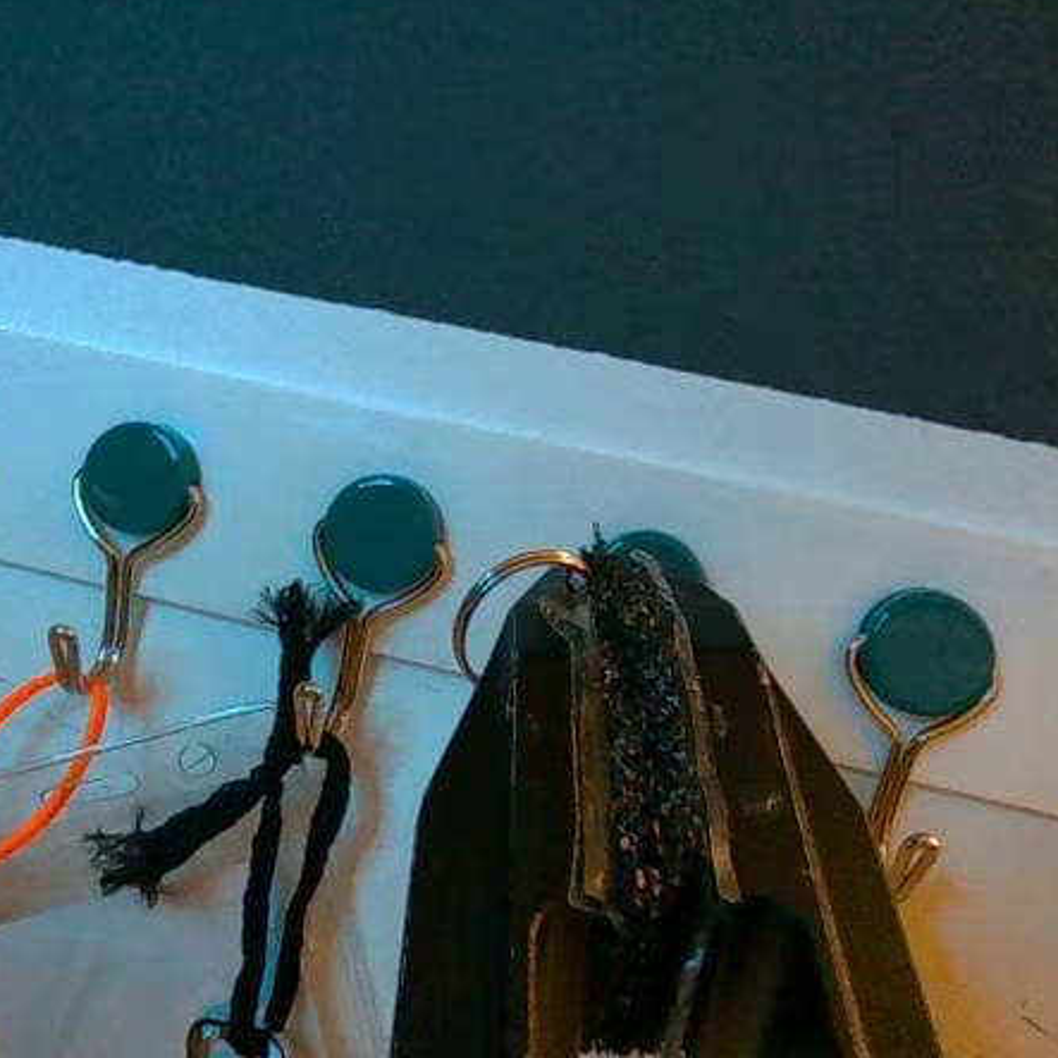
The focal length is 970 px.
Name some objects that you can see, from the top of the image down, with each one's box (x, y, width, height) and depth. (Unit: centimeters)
green magnetic hook: [48, 420, 157, 273], 15.5 cm
green magnetic hook: [296, 473, 155, 277], 14.8 cm
green magnetic hook: [609, 528, 98, 57], 14.3 cm
black cord: [86, 583, 270, 475], 14.3 cm
green magnetic hook: [845, 588, 156, 312], 13.8 cm

